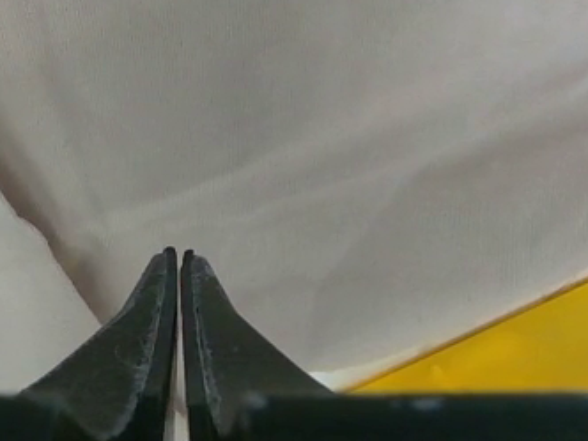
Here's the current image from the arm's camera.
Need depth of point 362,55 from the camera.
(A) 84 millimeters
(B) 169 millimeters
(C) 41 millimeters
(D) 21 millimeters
(B)
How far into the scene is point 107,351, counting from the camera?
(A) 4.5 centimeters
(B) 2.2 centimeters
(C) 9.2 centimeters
(C)
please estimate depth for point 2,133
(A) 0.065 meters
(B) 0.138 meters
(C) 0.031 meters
(B)
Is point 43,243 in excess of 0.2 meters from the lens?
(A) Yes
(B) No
(B)
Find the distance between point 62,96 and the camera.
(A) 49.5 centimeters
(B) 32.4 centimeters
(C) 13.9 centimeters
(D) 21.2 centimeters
(C)
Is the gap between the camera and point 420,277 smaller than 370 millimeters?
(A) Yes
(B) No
(A)
